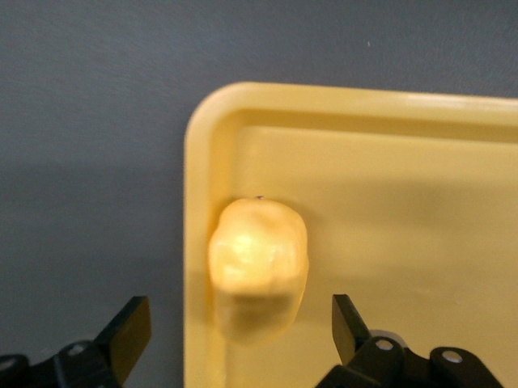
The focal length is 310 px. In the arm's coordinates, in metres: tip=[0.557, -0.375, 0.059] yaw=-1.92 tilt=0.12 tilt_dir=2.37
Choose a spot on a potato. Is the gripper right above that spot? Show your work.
Potato: at (259, 263)
Going straight down, the gripper lands at: (245, 296)
Offset right in the picture ≈ 0.009 m
Offset up in the picture ≈ 0.020 m
Picture right, in the arm's axes = (cos(yaw), sin(yaw)) = (cos(-1.92), sin(-1.92)) = (-0.342, -0.940)
Picture up, in the arm's axes = (-sin(yaw), cos(yaw)) = (0.940, -0.342)
Move = offset right · picture right + offset up · picture up = 0.009 · (-0.342, -0.940) + 0.020 · (0.940, -0.342) = (0.016, -0.015) m
New position = tip + move = (0.557, -0.375) + (0.016, -0.015) = (0.573, -0.390) m
Distance to move = √(0.016² + (-0.015)²) = 0.022 m
Lined up (within 0.02 m)? 0.022 ≥ 0.02, so no
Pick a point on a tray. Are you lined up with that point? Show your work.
Tray: at (388, 202)
Going straight down, the gripper lands at: (245, 296)
Offset right in the picture ≈ 0.094 m
Offset up in the picture ≈ 0.046 m
Picture right, in the arm's axes = (cos(yaw), sin(yaw)) = (cos(-1.92), sin(-1.92)) = (-0.342, -0.940)
Picture up, in the arm's axes = (-sin(yaw), cos(yaw)) = (0.940, -0.342)
Move = offset right · picture right + offset up · picture up = 0.094 · (-0.342, -0.940) + 0.046 · (0.940, -0.342) = (0.011, -0.104) m
New position = tip + move = (0.557, -0.375) + (0.011, -0.104) = (0.568, -0.479) m
Distance to move = √(0.011² + (-0.104)²) = 0.105 m
Lined up (within 0.02 m)? 0.105 ≥ 0.02, so no
